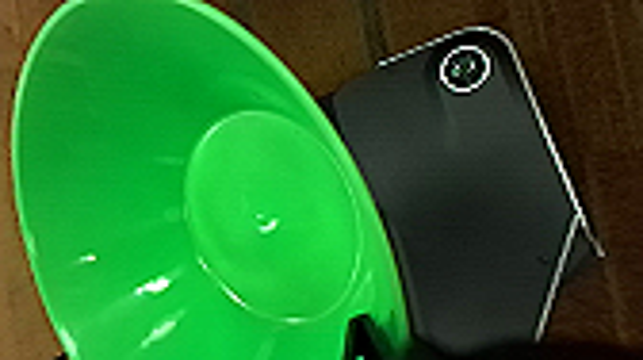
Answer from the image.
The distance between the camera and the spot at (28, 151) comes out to 14.9 cm.
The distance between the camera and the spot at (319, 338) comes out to 15.9 cm.
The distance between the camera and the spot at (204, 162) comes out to 17.9 cm.
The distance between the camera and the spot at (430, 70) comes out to 43.2 cm.
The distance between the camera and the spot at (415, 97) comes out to 43.9 cm.
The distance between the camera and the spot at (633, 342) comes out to 60.8 cm.
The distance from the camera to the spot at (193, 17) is 11.3 cm.
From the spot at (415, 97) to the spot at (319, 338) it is 35.3 cm.
